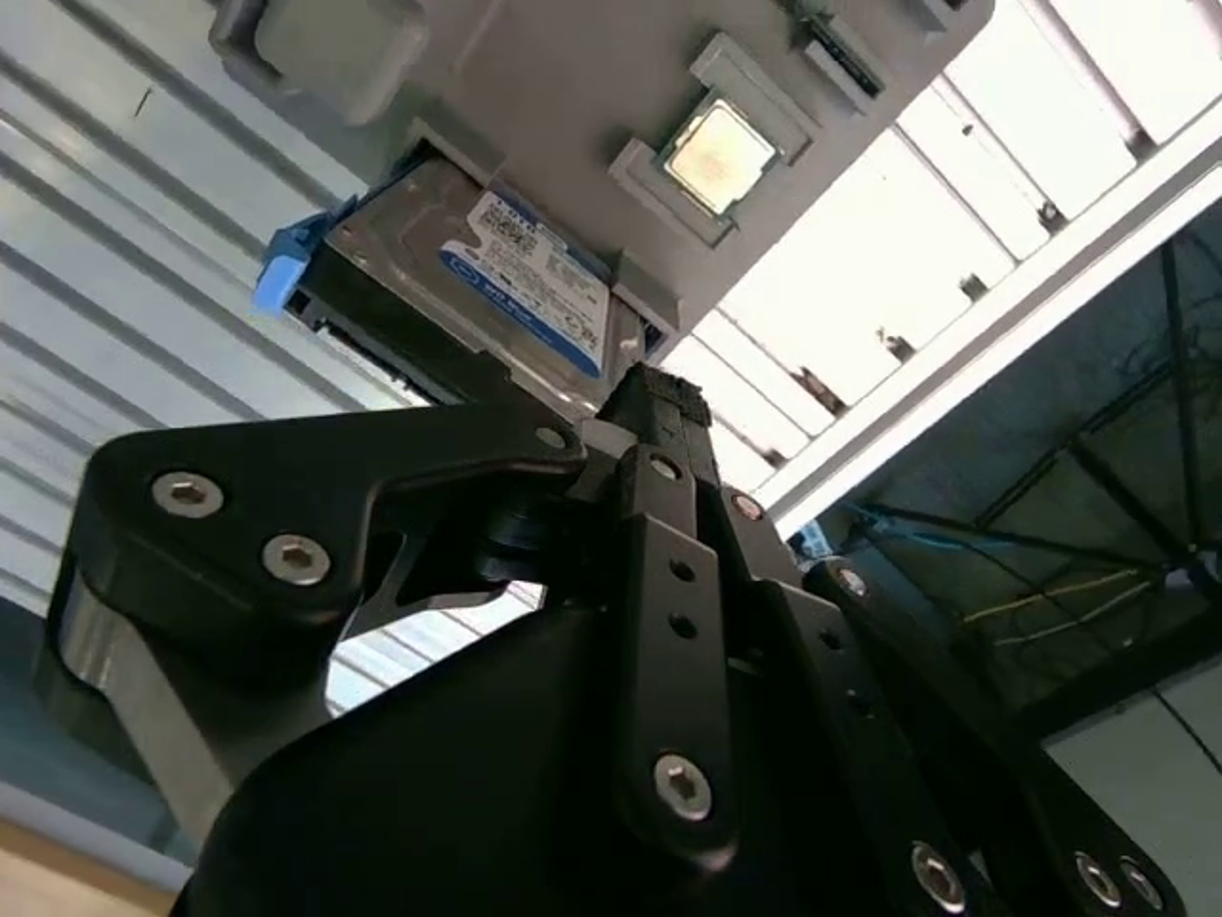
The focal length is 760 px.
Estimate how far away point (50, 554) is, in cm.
43.3
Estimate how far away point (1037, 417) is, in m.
1.268
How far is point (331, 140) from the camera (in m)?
0.305
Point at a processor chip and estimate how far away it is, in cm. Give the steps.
Location: (718, 157)
Endpoints: (687, 126), (751, 189)
Apparent size = √((751 − 687)² + (189 − 126)²) = 90 px
Real size ≈ 3.4 cm
Distance from the camera = focal length × real size ÷ apparent size = 760 × 3.4 ÷ 90 = 28.7 cm
